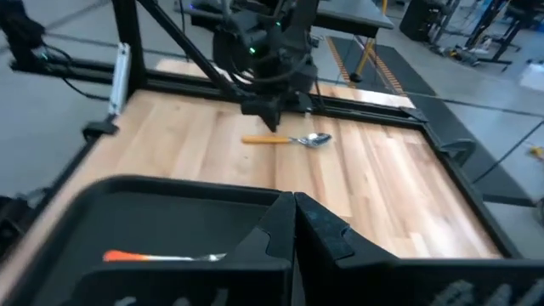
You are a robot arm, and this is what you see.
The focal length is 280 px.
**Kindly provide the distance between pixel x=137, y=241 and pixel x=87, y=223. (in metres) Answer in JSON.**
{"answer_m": 0.08}

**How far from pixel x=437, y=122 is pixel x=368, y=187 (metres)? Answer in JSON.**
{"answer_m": 2.44}

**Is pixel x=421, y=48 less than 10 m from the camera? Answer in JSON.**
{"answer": true}

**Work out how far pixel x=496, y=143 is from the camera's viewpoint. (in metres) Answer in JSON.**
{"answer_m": 2.43}

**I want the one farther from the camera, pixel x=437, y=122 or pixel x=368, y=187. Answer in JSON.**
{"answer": "pixel x=437, y=122"}

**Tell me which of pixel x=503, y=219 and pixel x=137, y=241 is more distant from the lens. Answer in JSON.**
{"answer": "pixel x=503, y=219"}

